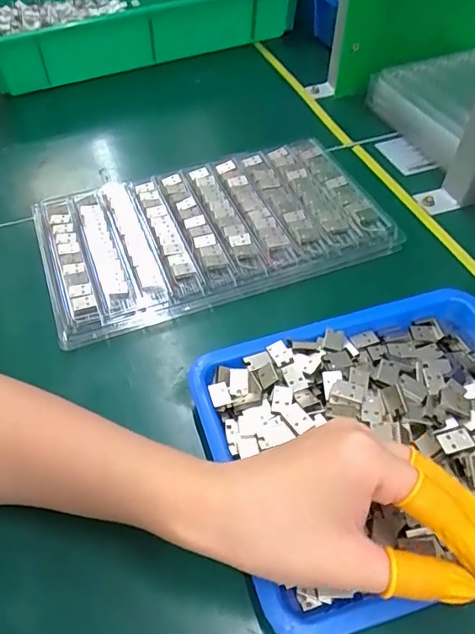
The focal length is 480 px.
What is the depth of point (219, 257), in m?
0.419
